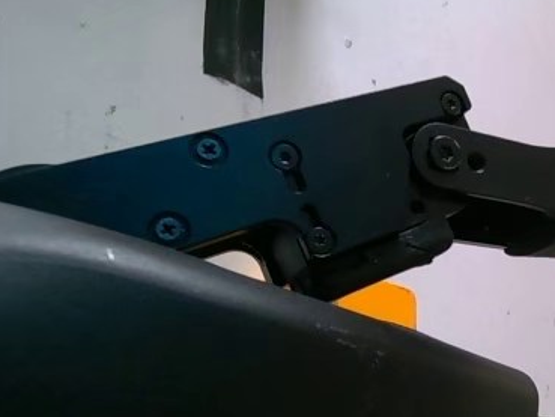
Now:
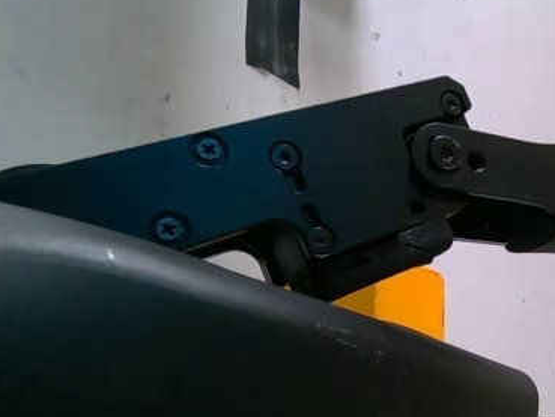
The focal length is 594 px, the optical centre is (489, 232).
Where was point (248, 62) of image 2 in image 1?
[206, 71]
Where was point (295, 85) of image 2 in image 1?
[258, 94]
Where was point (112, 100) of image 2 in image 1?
[51, 110]
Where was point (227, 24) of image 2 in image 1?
[183, 31]
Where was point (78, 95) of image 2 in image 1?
[12, 106]
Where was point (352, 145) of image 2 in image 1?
on the gripper
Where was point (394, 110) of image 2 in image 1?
on the gripper
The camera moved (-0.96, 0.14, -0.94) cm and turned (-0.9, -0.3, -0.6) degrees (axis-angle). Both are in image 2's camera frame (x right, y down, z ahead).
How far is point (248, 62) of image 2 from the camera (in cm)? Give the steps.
Match in image 1: (206, 71)
Lens distortion: small
Without the rotation = (206, 71) rotated by (0.9, 0.3, 0.6) degrees = (210, 58)
Shift in x = 210 − 248 = -38 px
Pixels from centre = 210 − 489 = -279 px
Depth = (focal length × move right − pixels from centre × move ahead) ÷ shift = (594 × (-0.96) − (-279) × (-0.94)) ÷ (-38) = (-570.24 − 262.26) ÷ (-38) = -832.5 ÷ (-38) = 21.9 cm
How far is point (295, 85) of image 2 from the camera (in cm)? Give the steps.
Match in image 1: (258, 94)
Lens distortion: small
Without the rotation = (258, 94) rotated by (0.9, 0.3, 0.6) degrees = (262, 82)
Shift in x = 262 − 295 = -33 px
Pixels from centre = 262 − 489 = -227 px
Depth = (focal length × move right − pixels from centre × move ahead) ÷ shift = (594 × (-0.96) − (-227) × (-0.94)) ÷ (-33) = (-570.24 − 213.38) ÷ (-33) = -783.62 ÷ (-33) = 23.7 cm
